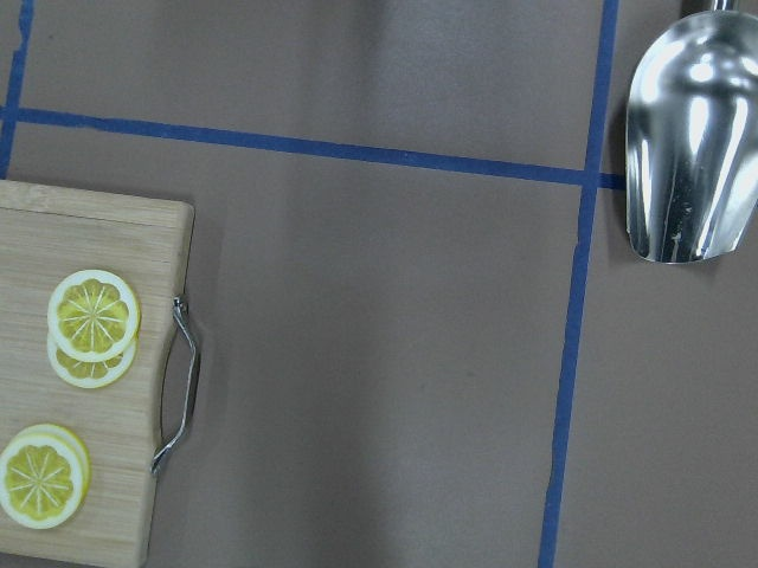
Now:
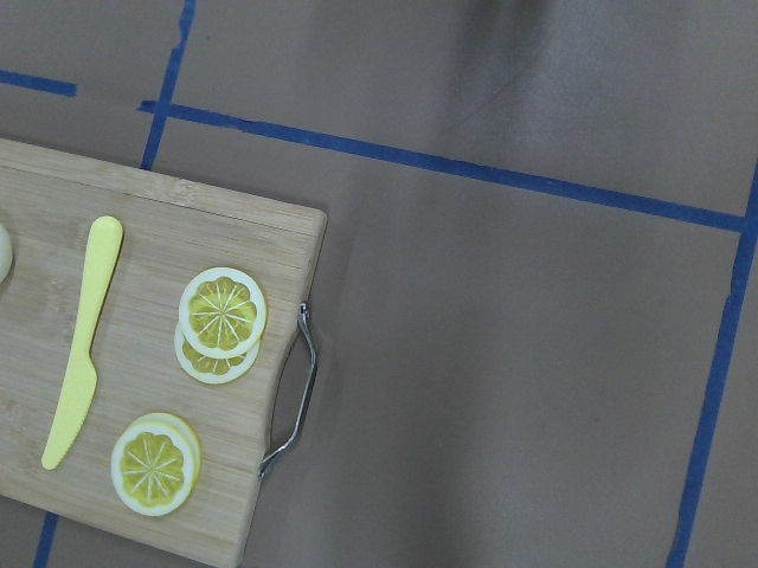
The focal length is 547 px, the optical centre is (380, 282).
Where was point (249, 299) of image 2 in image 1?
[119, 299]
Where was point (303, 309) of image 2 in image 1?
[177, 302]
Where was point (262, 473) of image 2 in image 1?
[154, 470]
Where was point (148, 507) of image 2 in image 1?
[40, 520]
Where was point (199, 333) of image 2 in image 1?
[71, 338]
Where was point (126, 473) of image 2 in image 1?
[12, 490]
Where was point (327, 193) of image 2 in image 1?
[191, 185]
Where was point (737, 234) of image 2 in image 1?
[579, 187]
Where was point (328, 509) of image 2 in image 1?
[227, 495]
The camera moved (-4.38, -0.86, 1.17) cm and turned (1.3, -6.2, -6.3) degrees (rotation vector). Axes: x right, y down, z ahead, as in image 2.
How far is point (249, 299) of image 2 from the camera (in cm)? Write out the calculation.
In image 1: (119, 299)
Lens distortion: small
Corrected for the turn = (119, 299) rotated by (-1.3, 6.2, 6.3) degrees = (187, 286)
Shift in x = 187 - 249 = -62 px
Pixels from centre = 187 - 380 = -193 px
Depth = (focal length * move right - pixels from centre * move ahead) / shift = (547 * (-4.38) - (-193) * 1.17) / (-62) = (-2395.86 - (-225.81)) / (-62) = -2170.05 / (-62) = 35.0 cm
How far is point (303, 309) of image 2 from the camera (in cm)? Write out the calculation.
In image 1: (177, 302)
Lens distortion: small
Corrected for the turn = (177, 302) rotated by (-1.3, 6.2, 6.3) degrees = (240, 295)
Shift in x = 240 - 303 = -63 px
Pixels from centre = 240 - 380 = -140 px
Depth = (focal length * move right - pixels from centre * move ahead) / shift = (547 * (-4.38) - (-140) * 1.17) / (-63) = (-2395.86 - (-163.8)) / (-63) = -2232.06 / (-63) = 35.4 cm
